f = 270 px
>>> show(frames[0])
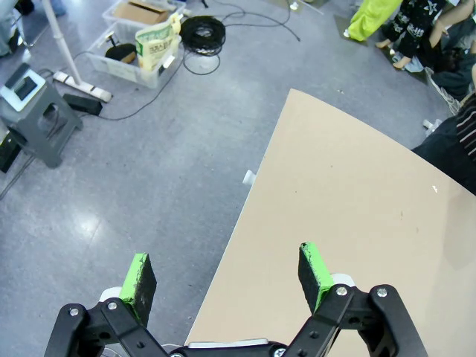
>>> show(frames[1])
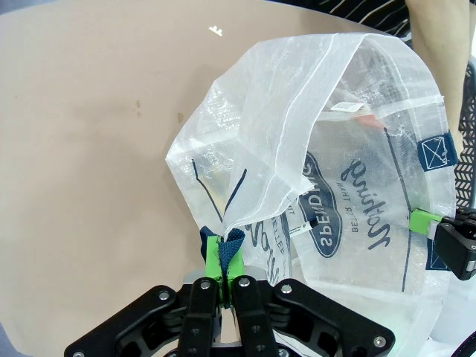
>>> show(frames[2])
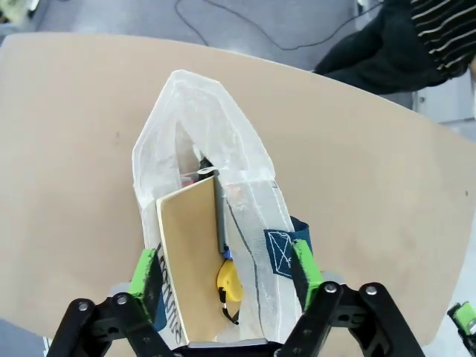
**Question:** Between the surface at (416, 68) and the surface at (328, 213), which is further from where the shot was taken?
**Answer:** I think the surface at (416, 68).

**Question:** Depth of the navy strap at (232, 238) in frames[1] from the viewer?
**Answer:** Looks like 0.14 m.

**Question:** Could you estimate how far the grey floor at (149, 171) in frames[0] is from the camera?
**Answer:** 1.47 m, roughly.

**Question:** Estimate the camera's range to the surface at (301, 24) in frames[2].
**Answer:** Somewhere near 1.39 m.

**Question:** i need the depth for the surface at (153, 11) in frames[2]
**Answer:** About 1.22 m from the camera.

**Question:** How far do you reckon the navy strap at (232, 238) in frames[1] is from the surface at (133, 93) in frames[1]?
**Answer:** Approximately 0.27 m.

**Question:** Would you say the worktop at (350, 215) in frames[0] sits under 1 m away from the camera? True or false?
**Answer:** True

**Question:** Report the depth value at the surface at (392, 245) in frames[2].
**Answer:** The depth is 0.49 m.

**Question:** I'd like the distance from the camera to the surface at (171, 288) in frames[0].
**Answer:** Depth: 1.28 m.

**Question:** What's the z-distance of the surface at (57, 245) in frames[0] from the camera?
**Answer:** Maybe 1.27 m.

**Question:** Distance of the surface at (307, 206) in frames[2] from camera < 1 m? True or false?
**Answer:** True

